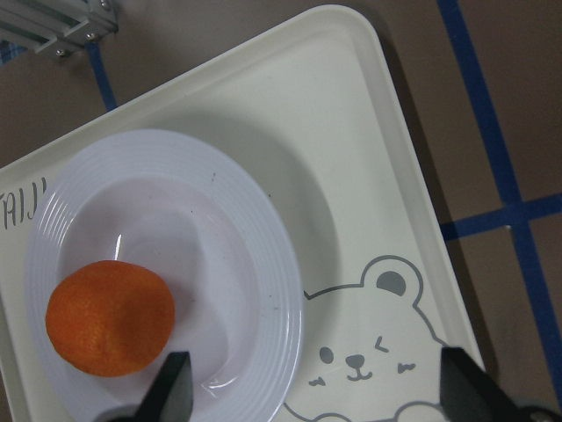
| the round white plate at (264, 291) distance from the orange at (110, 319) | 9 cm |
| camera depth of the round white plate at (264, 291) | 25 cm |
| real distance point (73, 328) to the cream tray at (369, 176) | 19 cm |
| range to point (299, 141) | 26 cm |
